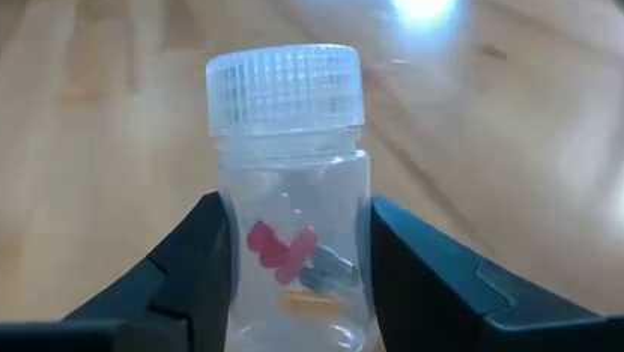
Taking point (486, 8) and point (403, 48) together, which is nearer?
point (403, 48)

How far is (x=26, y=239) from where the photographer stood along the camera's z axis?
16.5cm

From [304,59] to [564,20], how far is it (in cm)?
27.2

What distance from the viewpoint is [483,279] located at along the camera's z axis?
7.4 cm

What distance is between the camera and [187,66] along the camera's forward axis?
11.19 inches

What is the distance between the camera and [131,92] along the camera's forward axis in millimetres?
260

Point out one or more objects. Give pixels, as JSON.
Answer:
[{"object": "clear capped bottle", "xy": [290, 203]}]

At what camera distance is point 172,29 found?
0.34 meters

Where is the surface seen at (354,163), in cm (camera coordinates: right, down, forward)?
(0.8, -0.3, 9.5)

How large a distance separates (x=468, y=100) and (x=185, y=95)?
0.14m

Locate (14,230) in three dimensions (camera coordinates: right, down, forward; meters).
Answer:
(-0.108, 0.020, 0.169)

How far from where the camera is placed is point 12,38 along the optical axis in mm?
354

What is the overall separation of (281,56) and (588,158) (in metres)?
0.14

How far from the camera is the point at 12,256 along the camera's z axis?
0.16m

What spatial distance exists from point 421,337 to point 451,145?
0.13 meters

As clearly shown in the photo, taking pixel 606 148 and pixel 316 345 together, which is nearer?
pixel 316 345

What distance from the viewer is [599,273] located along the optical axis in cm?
14.4
